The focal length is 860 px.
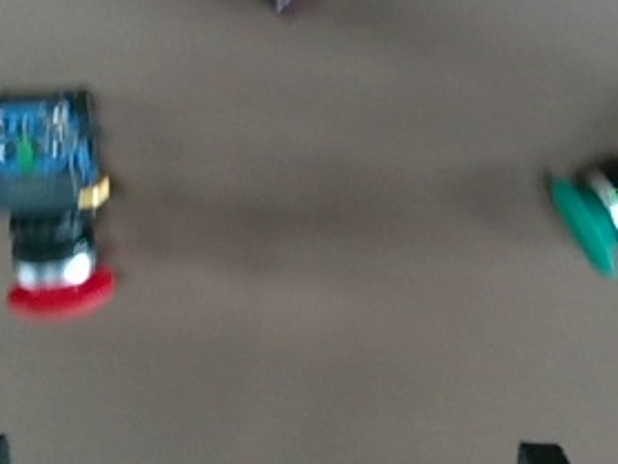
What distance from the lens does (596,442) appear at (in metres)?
0.363

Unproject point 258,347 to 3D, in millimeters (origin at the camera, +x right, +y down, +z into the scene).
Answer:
(-20, 45, 351)

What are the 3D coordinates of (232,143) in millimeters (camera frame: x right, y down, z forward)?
(-28, -33, 317)

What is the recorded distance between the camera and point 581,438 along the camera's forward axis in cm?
36.3

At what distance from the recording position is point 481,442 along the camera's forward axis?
365 mm

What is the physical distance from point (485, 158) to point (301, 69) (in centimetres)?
7.5

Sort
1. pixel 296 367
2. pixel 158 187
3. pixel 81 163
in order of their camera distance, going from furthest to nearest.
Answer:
1. pixel 296 367
2. pixel 158 187
3. pixel 81 163

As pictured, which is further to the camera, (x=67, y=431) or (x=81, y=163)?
(x=67, y=431)

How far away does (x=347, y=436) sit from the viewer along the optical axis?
14.41 inches

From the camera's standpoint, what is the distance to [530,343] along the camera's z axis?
0.345 metres

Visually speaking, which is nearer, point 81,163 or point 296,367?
point 81,163

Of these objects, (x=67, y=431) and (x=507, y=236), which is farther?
(x=67, y=431)

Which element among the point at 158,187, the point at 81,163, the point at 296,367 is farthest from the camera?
the point at 296,367

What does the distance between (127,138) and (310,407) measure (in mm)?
133

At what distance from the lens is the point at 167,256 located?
336mm

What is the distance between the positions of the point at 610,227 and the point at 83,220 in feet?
0.611

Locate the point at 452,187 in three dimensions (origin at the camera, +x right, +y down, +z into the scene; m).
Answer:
(0.054, -0.017, 0.320)

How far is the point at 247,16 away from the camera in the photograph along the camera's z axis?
11.72 inches

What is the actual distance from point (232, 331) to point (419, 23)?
0.465ft

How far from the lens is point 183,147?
31.8 centimetres

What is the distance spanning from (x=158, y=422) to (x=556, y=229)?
0.180m

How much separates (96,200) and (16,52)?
0.201 ft

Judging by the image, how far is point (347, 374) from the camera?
1.161 ft
